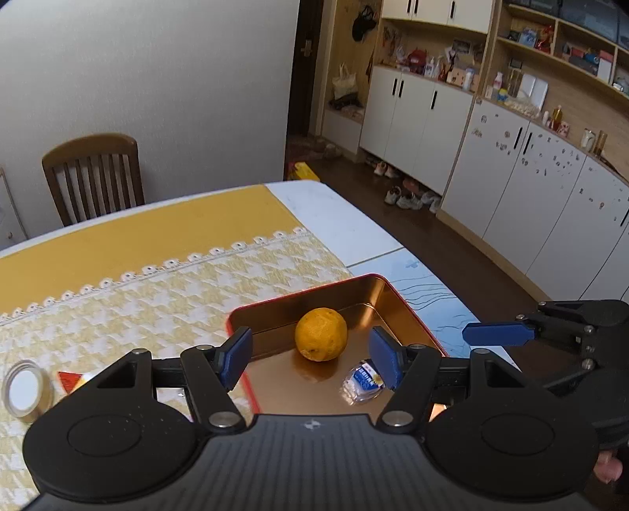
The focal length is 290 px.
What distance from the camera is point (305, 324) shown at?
280 mm

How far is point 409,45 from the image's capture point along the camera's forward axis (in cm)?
204.0

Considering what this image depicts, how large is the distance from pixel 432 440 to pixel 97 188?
125.4 cm

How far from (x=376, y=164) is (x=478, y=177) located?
1050 mm

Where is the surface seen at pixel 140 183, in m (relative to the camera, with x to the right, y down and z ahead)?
(-0.605, -0.253, 0.878)

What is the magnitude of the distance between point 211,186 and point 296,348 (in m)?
1.116

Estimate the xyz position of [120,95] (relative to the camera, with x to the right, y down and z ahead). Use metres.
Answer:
(-0.706, -0.590, 0.789)

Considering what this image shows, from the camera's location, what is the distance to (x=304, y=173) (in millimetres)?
1657

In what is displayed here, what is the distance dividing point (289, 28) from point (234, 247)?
42.42 inches

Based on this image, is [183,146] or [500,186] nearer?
[183,146]

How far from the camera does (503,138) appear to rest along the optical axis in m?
1.444

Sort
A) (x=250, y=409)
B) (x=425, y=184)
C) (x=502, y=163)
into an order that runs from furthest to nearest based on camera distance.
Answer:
(x=425, y=184)
(x=502, y=163)
(x=250, y=409)

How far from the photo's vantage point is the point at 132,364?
8.0cm

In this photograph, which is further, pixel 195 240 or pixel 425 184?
pixel 425 184

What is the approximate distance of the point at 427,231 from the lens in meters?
1.942

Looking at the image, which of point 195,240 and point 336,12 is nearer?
point 195,240

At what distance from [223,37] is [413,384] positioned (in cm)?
123.7

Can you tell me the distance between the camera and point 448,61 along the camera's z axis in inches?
71.39

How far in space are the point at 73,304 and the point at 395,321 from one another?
1.402 feet

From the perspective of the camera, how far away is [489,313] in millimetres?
1394

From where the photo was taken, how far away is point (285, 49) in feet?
3.363

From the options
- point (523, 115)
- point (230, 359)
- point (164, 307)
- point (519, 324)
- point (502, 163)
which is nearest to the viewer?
point (230, 359)

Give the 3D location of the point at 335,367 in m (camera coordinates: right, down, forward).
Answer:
(0.023, 0.121, 0.303)
